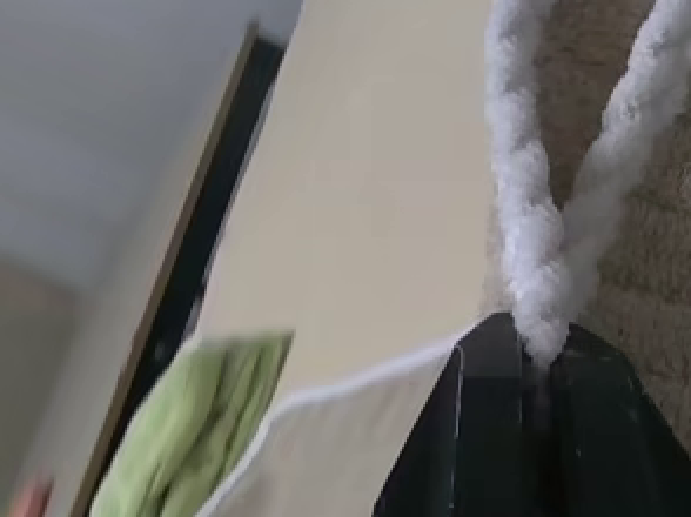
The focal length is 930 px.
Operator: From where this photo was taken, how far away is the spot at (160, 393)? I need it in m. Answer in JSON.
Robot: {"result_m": 0.638}
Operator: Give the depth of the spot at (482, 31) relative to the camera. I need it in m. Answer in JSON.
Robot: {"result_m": 0.533}
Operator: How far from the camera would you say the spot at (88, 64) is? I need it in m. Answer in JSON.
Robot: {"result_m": 2.245}
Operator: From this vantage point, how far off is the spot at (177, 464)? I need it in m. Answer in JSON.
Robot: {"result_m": 0.602}
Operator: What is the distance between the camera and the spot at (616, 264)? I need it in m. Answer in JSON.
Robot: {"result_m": 0.135}
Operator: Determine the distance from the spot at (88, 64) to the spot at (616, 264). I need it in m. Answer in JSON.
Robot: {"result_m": 2.252}
